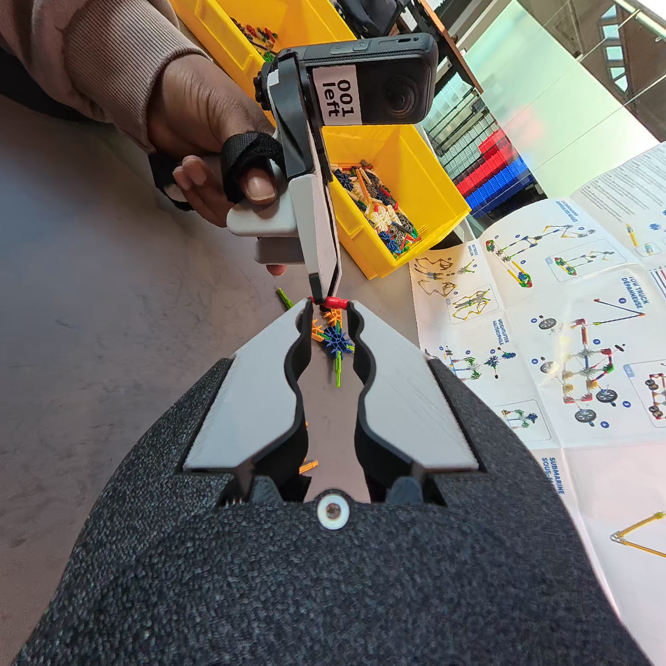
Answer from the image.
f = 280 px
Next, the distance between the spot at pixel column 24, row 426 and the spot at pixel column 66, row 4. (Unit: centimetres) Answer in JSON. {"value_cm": 22.6}
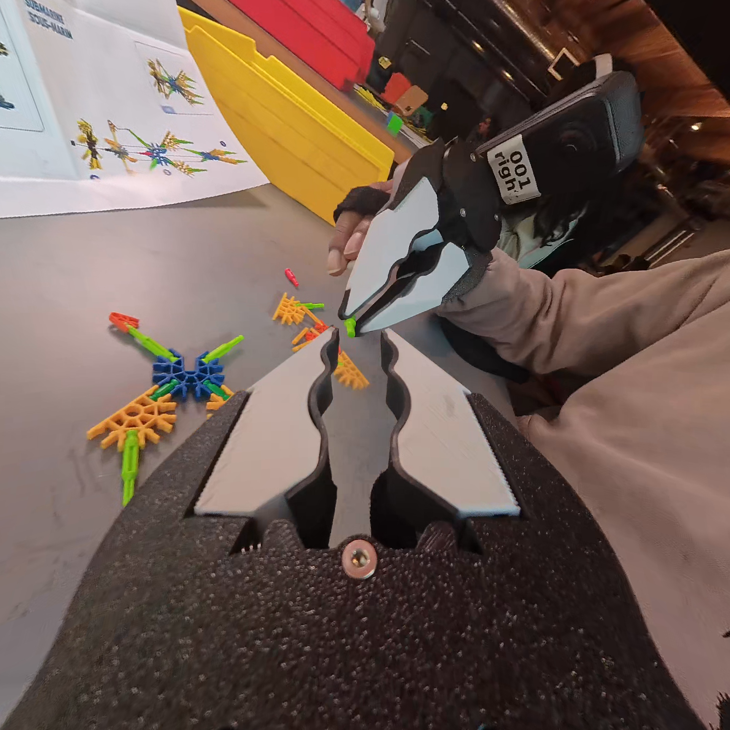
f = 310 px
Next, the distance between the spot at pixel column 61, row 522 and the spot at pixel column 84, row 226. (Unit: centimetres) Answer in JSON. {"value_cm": 20.3}
